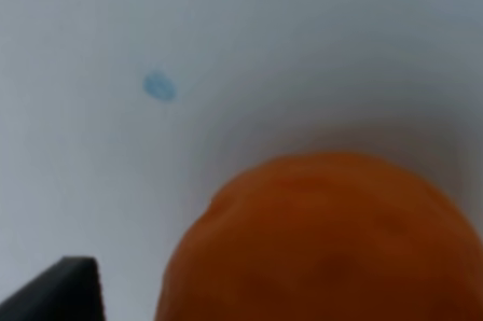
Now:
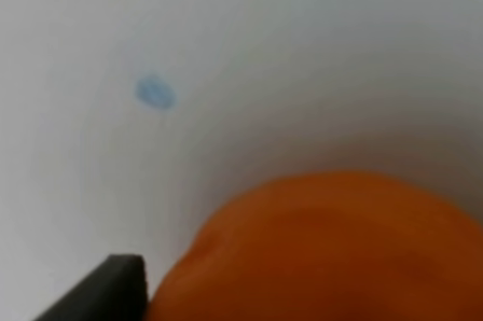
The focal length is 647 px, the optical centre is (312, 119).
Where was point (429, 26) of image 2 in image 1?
[391, 34]
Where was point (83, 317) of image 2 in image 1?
on the gripper
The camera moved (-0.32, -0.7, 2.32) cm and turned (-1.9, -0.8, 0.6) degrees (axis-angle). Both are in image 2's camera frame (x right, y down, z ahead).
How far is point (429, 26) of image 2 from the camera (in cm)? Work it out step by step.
Match in image 1: (391, 34)
Lens distortion: small
With the camera's turn undone = (391, 34) rotated by (1.9, 0.8, -0.6) degrees = (400, 11)
Disparity in x = 400 − 429 = -29 px
Pixels from centre = 400 − 312 = 88 px
Depth = (focal length × move right − pixels from centre × move ahead) ÷ disparity = (647 × (-0.32) − 88 × 2.32) ÷ (-29) = (-207.04 − 204.16) ÷ (-29) = -411.2 ÷ (-29) = 14.2 cm
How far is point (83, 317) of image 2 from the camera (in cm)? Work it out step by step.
Match in image 1: it moves with the camera, so can't triangulate
Depth ≈ 9.5 cm
